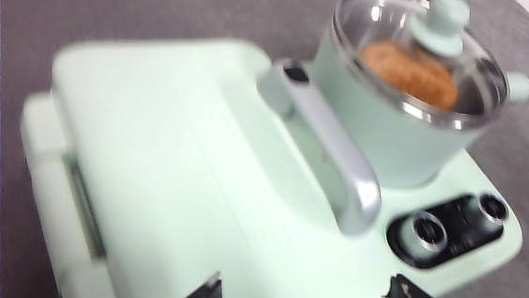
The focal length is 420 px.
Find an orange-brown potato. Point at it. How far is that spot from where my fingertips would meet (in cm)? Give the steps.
Where the fingertips would meet: pixel (310, 290), depth ≈ 12.3 cm
Orange-brown potato: pixel (408, 73), depth ≈ 33.9 cm
Ahead = object depth - fingertip depth = 33.9 - 12.3 = 21.6 cm
Right of the fingertips ≈ 7.9 cm
Down from the fingertips ≈ -12.0 cm
Total distance = sqrt(ahead^2 + right^2 + down^2) = sqrt(21.6^2 + 7.9^2 + (-12.0)^2) = 25.9 cm
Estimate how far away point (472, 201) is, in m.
0.382
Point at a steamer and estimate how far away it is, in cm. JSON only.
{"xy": [375, 126], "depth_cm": 31.6}
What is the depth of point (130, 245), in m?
0.233
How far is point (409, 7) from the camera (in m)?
0.385
